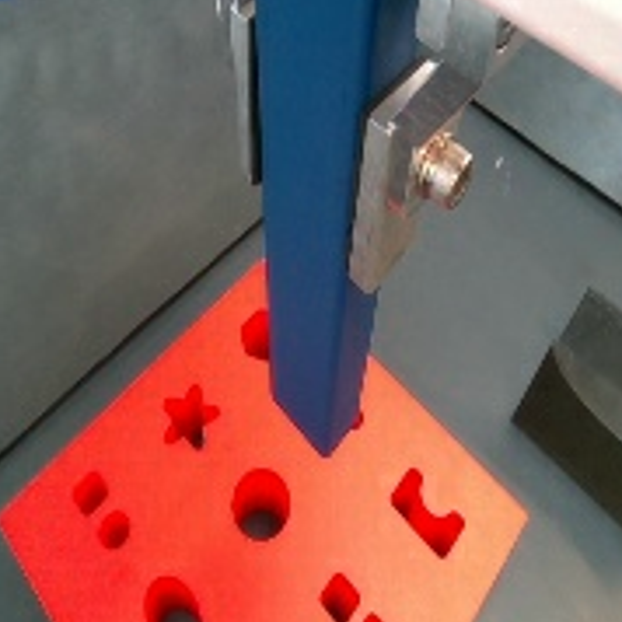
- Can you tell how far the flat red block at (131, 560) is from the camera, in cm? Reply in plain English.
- The camera sees the flat red block at (131, 560) at a depth of 30.7 cm.
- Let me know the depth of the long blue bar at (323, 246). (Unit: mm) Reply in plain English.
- The depth of the long blue bar at (323, 246) is 151 mm.
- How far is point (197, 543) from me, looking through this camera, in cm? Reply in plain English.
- From where the picture was taken, point (197, 543) is about 31.6 cm away.
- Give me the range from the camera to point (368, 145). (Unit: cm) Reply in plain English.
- From where the picture was taken, point (368, 145) is about 12.1 cm away.
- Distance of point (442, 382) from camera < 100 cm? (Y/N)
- Y
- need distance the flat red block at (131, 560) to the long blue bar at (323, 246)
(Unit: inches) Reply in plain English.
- From the flat red block at (131, 560) to the long blue bar at (323, 246) it is 8.8 in.
